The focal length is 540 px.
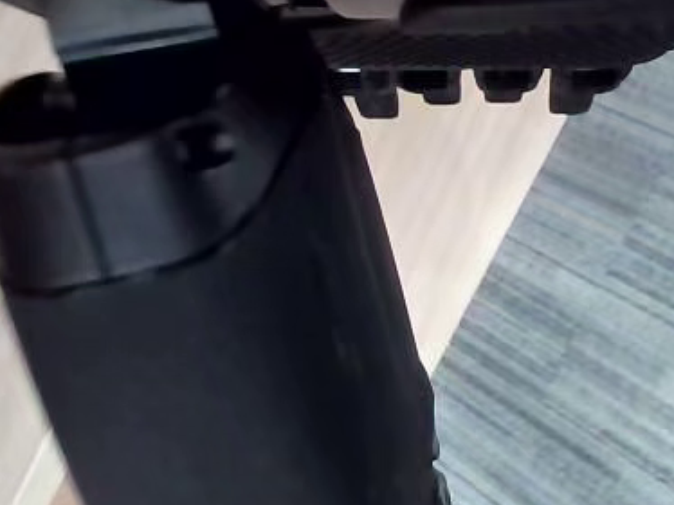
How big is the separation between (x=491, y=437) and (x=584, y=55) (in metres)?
0.610

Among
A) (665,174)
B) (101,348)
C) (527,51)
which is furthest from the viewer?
(665,174)

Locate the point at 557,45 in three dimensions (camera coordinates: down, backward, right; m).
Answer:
(-0.028, -0.068, 0.029)

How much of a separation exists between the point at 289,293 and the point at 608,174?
60.8cm

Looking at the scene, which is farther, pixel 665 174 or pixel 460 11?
pixel 665 174

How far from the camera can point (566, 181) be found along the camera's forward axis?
0.589 metres

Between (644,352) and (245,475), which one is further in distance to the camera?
(644,352)

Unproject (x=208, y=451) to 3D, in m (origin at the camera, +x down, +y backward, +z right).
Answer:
(0.018, -0.053, -0.011)

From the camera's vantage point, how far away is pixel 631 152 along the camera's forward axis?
554mm

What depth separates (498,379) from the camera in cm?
61.4

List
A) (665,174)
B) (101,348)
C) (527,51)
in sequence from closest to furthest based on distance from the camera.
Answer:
1. (101,348)
2. (527,51)
3. (665,174)

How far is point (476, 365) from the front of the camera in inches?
24.77

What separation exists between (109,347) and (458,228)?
0.563 m

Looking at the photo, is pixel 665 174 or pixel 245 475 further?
pixel 665 174

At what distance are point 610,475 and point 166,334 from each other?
0.625 meters

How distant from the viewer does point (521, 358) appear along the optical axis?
602mm

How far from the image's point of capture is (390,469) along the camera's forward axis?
0.210 ft

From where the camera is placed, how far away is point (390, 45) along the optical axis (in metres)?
0.070

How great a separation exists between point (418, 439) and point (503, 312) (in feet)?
1.891

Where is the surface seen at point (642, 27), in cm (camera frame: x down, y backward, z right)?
(-2.7, -5.9, 3.7)

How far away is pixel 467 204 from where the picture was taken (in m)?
0.585

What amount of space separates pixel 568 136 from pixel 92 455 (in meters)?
0.627

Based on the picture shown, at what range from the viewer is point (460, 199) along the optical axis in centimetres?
58.9
